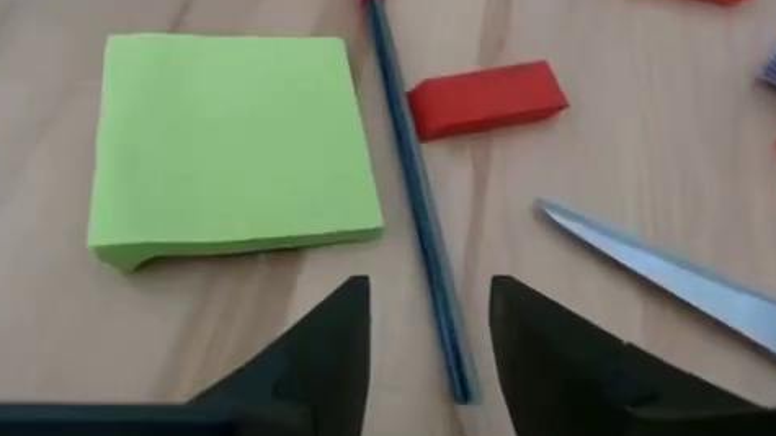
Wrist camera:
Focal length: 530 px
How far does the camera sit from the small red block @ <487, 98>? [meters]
0.171 m.
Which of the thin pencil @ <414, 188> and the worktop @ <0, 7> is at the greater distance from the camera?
The worktop.
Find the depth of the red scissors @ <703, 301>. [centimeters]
14.0 cm.
